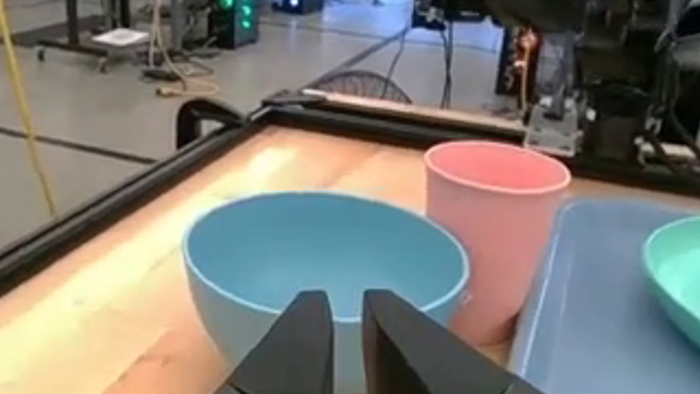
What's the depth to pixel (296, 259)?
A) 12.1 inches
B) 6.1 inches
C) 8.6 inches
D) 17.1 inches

D

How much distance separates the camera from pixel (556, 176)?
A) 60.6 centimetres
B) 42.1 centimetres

B

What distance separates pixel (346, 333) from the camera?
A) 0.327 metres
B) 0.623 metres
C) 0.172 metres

A

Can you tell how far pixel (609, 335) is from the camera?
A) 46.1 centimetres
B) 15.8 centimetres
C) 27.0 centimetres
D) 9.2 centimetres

A

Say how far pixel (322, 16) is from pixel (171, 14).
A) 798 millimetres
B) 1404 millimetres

B

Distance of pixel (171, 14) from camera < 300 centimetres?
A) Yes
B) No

B

